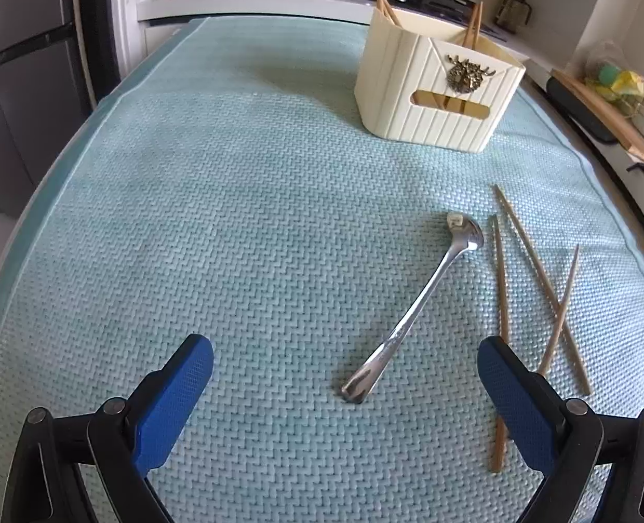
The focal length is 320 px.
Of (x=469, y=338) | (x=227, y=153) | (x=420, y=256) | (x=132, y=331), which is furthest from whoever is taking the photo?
(x=227, y=153)

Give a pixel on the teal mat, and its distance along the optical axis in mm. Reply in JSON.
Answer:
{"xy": [242, 215], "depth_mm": 245}

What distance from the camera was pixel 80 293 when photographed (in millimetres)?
186

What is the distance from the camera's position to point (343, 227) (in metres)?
0.25

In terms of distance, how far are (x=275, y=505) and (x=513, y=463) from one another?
15.2 cm

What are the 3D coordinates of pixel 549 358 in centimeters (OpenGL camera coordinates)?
(17.8, -8.0, -19.8)

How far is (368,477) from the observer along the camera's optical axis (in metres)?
0.15

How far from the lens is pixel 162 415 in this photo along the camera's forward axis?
0.239ft

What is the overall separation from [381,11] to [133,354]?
408 mm

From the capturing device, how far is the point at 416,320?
0.695 ft

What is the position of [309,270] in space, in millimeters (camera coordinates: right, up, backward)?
(-9, -6, -224)

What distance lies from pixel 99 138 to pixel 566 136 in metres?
0.77

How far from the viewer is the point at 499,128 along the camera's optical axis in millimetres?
408

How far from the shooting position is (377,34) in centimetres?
27.5

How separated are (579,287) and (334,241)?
0.836 feet

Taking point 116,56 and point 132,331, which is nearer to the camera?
point 132,331

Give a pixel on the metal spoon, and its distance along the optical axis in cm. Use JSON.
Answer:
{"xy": [416, 313], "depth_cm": 21.4}

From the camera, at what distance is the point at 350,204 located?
0.871 feet

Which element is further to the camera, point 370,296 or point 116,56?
point 116,56
